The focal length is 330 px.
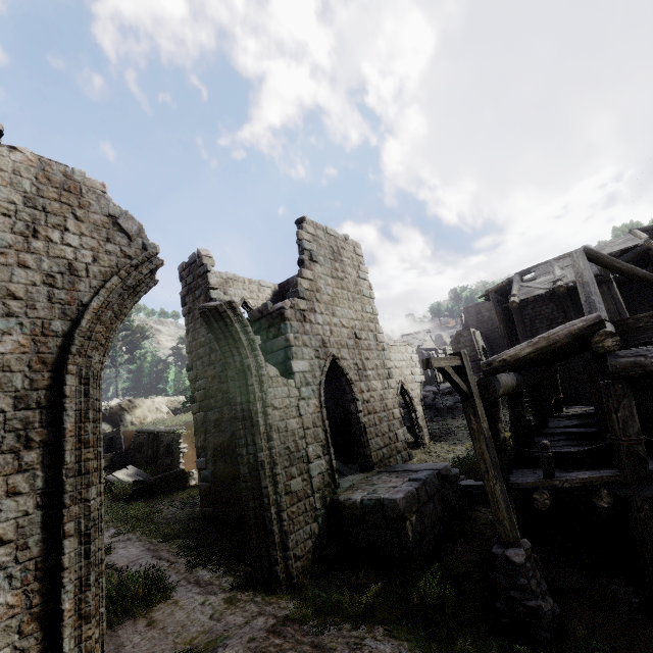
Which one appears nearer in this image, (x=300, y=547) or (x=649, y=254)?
(x=300, y=547)

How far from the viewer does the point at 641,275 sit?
455 inches

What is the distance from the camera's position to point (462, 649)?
206 inches

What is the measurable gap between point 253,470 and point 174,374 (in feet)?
155

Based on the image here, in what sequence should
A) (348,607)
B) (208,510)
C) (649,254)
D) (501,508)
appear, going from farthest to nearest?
(649,254)
(208,510)
(348,607)
(501,508)

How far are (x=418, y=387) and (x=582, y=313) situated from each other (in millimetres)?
10404

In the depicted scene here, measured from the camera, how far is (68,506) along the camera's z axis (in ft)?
16.1

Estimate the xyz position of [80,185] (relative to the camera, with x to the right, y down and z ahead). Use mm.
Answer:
(-5044, -2893, 6684)

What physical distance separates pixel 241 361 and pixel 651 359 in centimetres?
837

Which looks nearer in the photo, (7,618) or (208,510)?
(7,618)

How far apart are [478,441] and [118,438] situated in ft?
91.7

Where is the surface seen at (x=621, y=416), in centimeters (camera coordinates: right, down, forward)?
(530, 162, 586)

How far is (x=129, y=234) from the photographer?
711cm

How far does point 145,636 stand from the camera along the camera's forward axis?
20.3 feet

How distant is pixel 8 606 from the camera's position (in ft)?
14.2

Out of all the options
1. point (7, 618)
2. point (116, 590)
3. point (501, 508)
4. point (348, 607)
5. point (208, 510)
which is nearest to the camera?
point (7, 618)

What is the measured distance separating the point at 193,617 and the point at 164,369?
54309mm

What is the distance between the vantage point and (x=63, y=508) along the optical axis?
484cm

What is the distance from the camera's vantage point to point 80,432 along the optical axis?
5352mm

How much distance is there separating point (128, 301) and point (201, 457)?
26.0 feet

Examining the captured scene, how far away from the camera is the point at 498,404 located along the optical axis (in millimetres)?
7523

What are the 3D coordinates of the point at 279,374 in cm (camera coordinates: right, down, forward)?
(-137, 140, 941)

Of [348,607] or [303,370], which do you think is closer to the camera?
[348,607]
